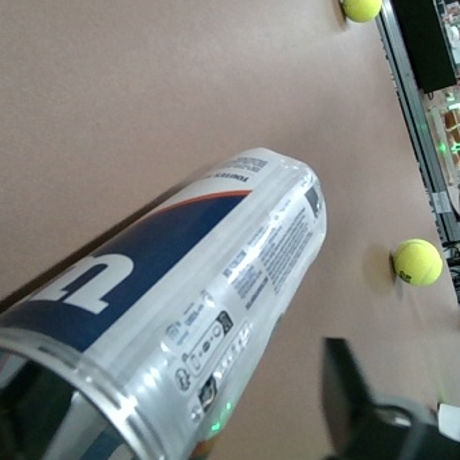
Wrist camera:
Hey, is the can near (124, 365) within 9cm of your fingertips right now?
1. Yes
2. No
1. Yes
